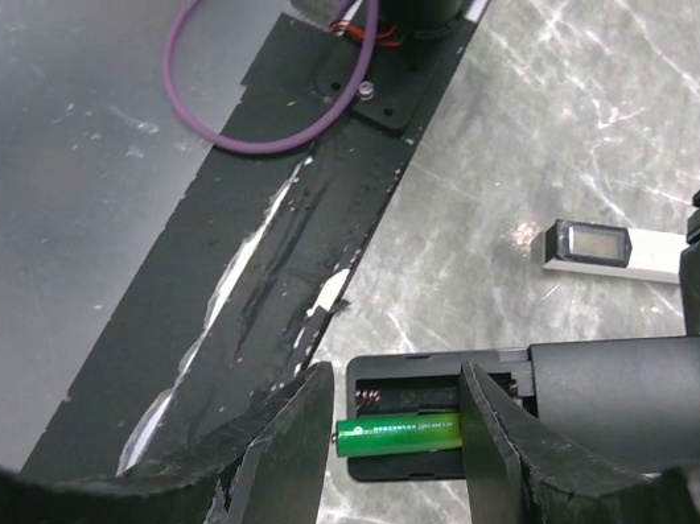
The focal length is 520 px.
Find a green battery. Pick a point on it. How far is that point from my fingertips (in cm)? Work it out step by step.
Where the fingertips would meet: pixel (393, 378), depth ≈ 14.9 cm
Green battery: pixel (366, 436), depth ≈ 14.5 cm
Ahead = object depth - fingertip depth = 14.5 - 14.9 = -0.4 cm
Right of the fingertips ≈ -0.8 cm
Down from the fingertips ≈ 1.6 cm
Distance = √(ahead² + right² + down²) = √((-0.4)² + (-0.8)² + 1.6²) = 1.8 cm
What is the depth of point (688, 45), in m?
0.423
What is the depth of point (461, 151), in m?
0.374
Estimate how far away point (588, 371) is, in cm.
14.7
